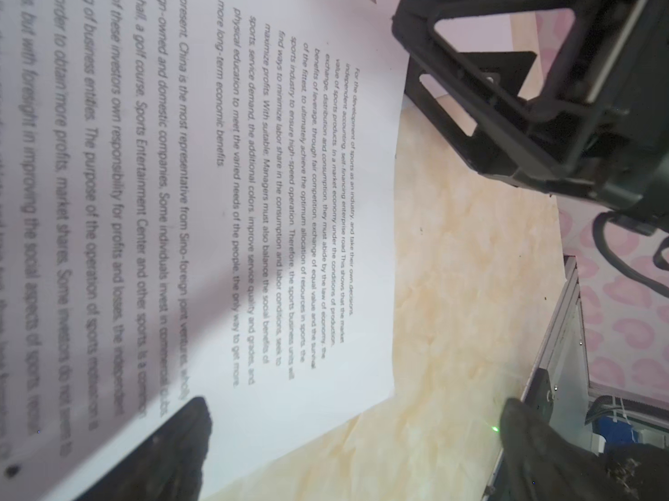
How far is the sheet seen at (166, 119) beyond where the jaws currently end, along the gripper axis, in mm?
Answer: 51 mm
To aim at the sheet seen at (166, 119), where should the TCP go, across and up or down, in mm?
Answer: left 63 mm, up 76 mm
